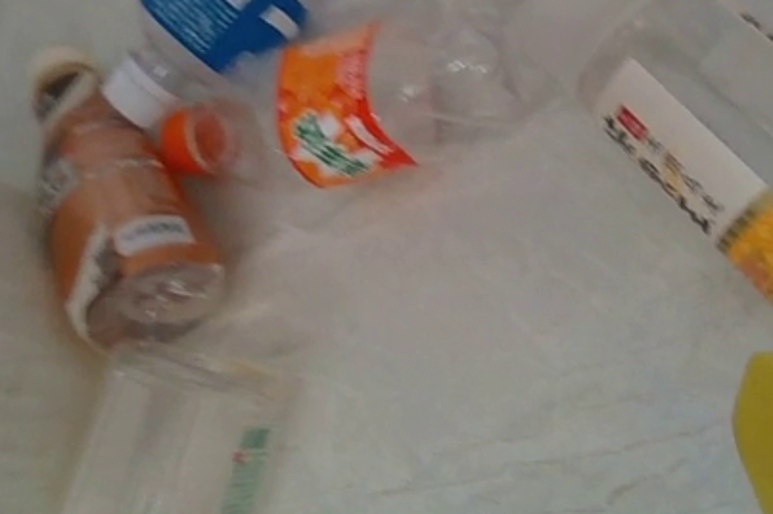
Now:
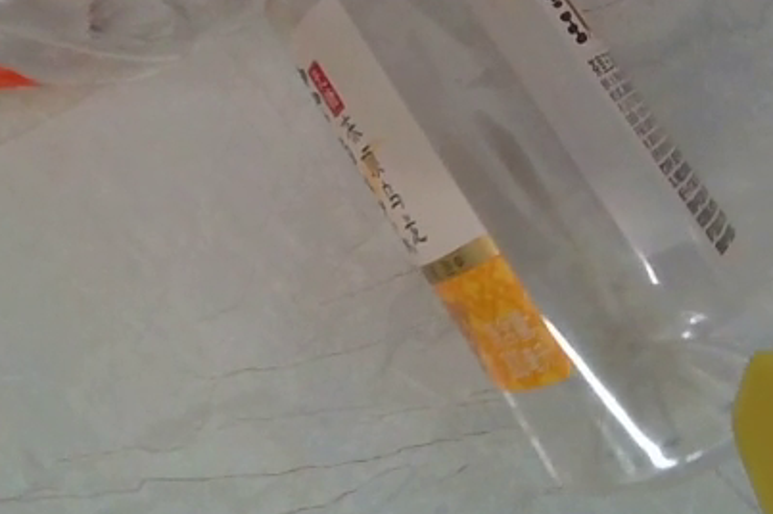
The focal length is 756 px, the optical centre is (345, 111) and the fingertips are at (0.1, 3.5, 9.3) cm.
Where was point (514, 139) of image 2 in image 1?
out of view
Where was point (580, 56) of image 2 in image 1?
out of view
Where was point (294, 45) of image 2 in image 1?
[601, 103]
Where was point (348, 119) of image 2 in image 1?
[650, 138]
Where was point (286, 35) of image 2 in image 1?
[593, 101]
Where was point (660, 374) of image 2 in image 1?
out of view
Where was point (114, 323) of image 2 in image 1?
[467, 342]
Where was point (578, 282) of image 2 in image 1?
out of view
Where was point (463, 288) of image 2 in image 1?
[756, 233]
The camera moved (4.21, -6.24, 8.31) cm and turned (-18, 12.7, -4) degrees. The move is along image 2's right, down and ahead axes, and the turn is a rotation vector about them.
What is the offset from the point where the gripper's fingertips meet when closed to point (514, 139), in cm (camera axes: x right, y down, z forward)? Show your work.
In image 1: out of view, so can't triangulate
Estimated depth: about 14.2 cm
Right of the camera = (x - centre x) * depth / focal length = (514 - 345) * 14.2 / 756 = 3.2 cm
Down from the camera = (y - centre y) * depth / focal length = (139 - 111) * 14.2 / 756 = 0.5 cm
From the fingertips = (right, down, depth) - fingertips = (3.2, 0.5, 14.2) - (0.1, 3.5, 9.3) = (3.1, -3.0, 4.9) cm
Between the fingers? no
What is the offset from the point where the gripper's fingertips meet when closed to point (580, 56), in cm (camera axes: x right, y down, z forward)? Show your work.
In image 1: out of view, so can't triangulate
Estimated depth: about 14.2 cm
Right of the camera = (x - centre x) * depth / focal length = (580 - 345) * 14.2 / 756 = 4.4 cm
Down from the camera = (y - centre y) * depth / focal length = (56 - 111) * 14.2 / 756 = -1.0 cm
From the fingertips = (right, down, depth) - fingertips = (4.4, -1.0, 14.2) - (0.1, 3.5, 9.3) = (4.3, -4.5, 4.9) cm
Between the fingers? no
